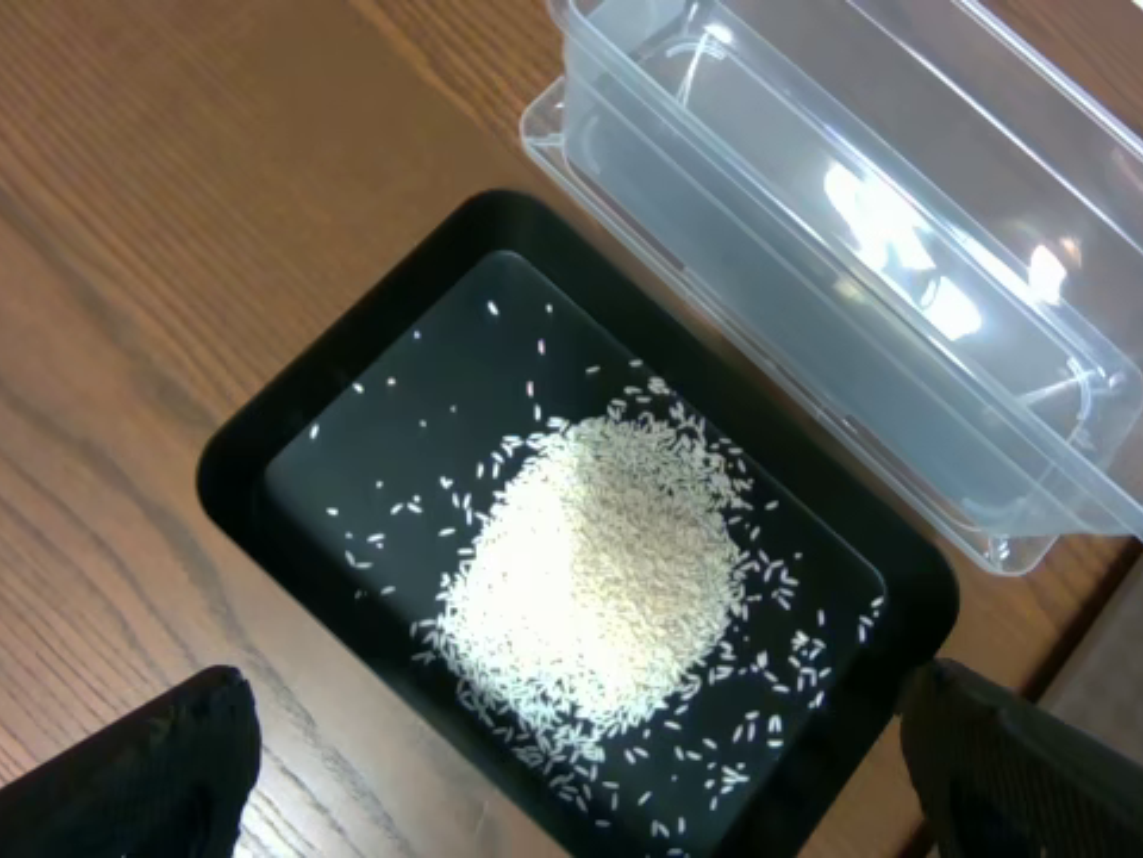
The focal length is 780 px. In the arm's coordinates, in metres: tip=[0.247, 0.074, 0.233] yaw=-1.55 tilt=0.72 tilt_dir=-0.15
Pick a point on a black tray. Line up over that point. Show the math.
Black tray: pixel (444, 330)
Going straight down, the gripper lands at: (486, 649)
Error right in the picture: about -0.025 m
Error up in the picture: about 0.142 m
Picture right, in the arm's axes = (cos(yaw), sin(yaw)) = (cos(-1.55), sin(-1.55)) = (0.021, -1.000)
Picture up, in the arm's axes = (-sin(yaw), cos(yaw)) = (1.000, 0.021)
Move = error right * picture right + error up * picture up = -0.025 * (0.021, -1.000) + 0.142 * (1.000, 0.021) = (0.141, 0.028) m
Target = tip + move = (0.247, 0.074) + (0.141, 0.028) = (0.388, 0.102) m
Length of the move = sqrt(0.141^2 + 0.028^2) = 0.144 m
Lined up before the move (within 0.02 m)? 0.144 >= 0.02, so no
